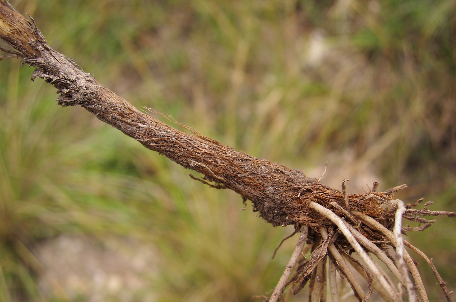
(1) From this vantage point, how far off is the white root at (401, 249)?
Solution: 11.8 cm
